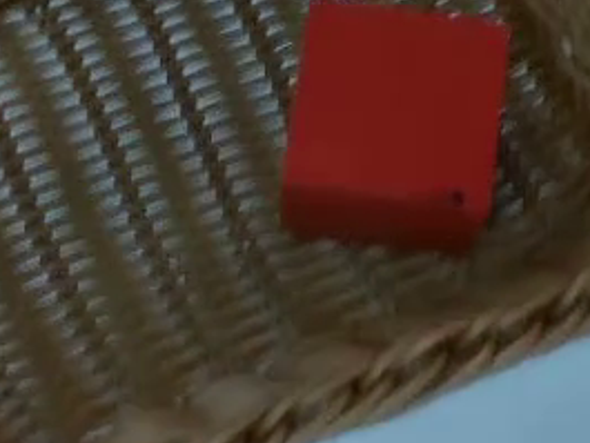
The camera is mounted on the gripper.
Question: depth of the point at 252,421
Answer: About 30.8 cm.

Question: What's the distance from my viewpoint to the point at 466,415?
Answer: Close to 49.7 cm.

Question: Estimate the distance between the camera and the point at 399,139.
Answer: Its depth is about 34.6 cm.

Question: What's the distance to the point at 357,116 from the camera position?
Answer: 34.8 cm.

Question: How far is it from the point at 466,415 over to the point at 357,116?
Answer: Looks like 18.5 cm.

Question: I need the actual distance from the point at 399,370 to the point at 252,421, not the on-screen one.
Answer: Just about 3.6 cm.

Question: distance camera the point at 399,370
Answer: 31.2 cm from the camera.

